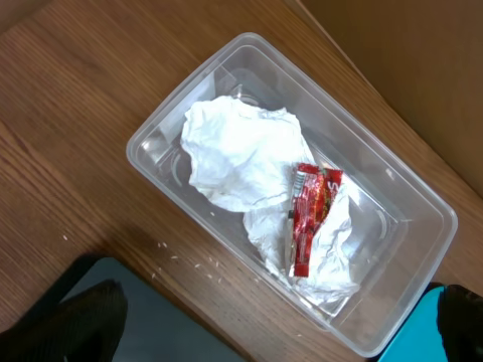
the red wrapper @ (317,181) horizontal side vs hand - right
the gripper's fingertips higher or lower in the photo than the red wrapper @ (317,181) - lower
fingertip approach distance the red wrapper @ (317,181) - 0.288 m
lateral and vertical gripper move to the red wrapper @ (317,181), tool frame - right by 0.040 m, then down by 0.103 m
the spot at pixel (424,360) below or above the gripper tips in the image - below
